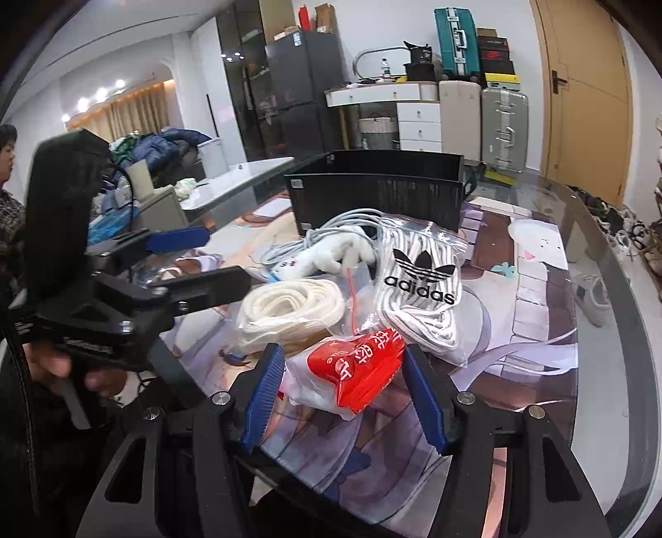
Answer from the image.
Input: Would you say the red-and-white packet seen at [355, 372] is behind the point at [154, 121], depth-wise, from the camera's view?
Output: no
